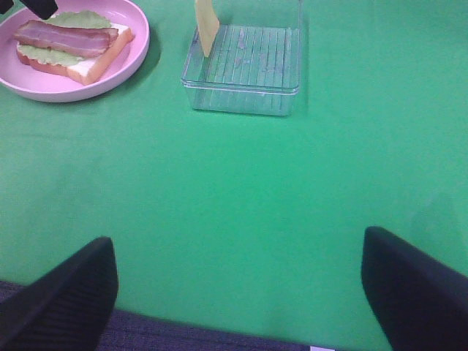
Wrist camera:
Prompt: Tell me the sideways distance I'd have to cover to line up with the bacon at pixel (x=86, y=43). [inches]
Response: Close to 7.1 in to the left.

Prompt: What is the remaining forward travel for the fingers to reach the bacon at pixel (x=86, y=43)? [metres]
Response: 0.400 m forward.

